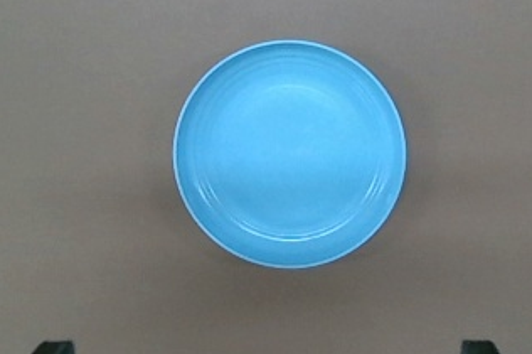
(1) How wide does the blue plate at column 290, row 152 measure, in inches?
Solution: Close to 7.7 in.
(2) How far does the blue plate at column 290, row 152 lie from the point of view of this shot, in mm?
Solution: 575 mm from the camera.
